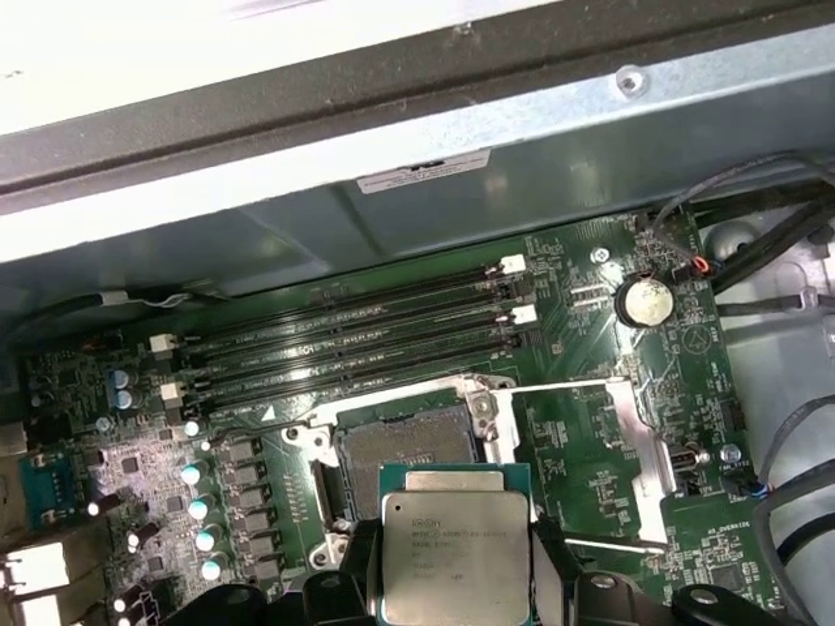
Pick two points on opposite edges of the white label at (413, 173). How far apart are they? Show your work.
Actual span: about 3.0 cm
Endpoints: (360, 186), (488, 157)
Span in the image = sqrt((488 - 360)^2 + (186 - 157)^2) = 131 px
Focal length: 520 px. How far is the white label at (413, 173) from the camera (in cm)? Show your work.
Depth = focal length * actual span / span in the image = 520 * 3.0 / 131 = 11.9 cm
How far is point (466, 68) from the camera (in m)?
0.07
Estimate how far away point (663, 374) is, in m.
0.22
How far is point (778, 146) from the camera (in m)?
0.17
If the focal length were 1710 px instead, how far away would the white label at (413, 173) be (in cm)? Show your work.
Depth = focal length * actual span / span in the image = 1710 * 3.0 / 131 = 39.2 cm
